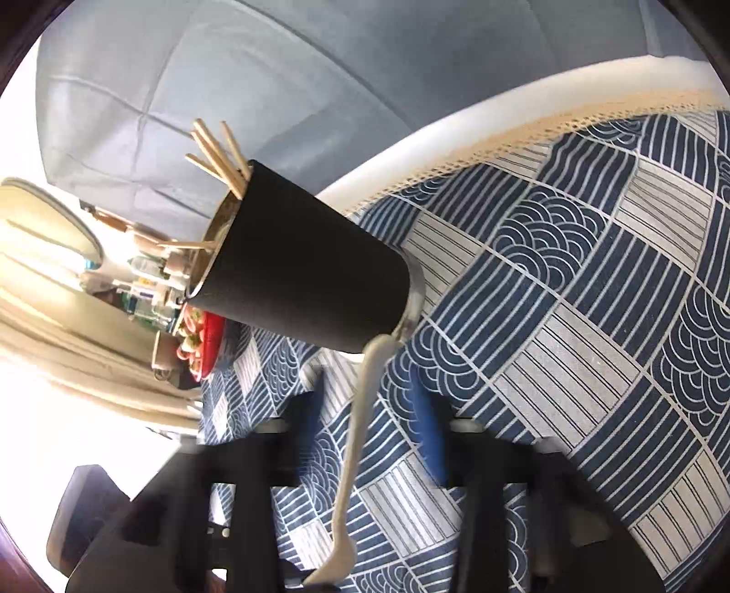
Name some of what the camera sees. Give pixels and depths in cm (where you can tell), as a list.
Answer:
- cup (310,274): 16.7 cm
- spoon (361,420)

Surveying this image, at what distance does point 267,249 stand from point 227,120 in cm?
26.8

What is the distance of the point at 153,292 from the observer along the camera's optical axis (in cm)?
75.4

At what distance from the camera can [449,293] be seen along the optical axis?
0.21 meters

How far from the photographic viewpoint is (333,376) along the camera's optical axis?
277mm

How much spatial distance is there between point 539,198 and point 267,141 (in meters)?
0.33

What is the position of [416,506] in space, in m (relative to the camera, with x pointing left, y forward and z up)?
(-0.040, 0.169, -0.153)

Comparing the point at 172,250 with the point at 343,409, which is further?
the point at 172,250

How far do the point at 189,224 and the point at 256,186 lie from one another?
49.9 cm

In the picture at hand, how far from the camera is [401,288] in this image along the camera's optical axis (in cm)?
22.4

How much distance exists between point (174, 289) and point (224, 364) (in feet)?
1.38

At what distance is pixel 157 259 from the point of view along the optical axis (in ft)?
2.18

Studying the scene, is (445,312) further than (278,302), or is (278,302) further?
(445,312)

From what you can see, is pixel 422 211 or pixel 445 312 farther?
pixel 422 211

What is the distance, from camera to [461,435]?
0.266 ft

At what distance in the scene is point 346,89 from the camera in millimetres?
238

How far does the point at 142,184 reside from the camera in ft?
1.21

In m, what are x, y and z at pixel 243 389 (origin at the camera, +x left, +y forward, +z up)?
(0.198, 0.417, -0.141)
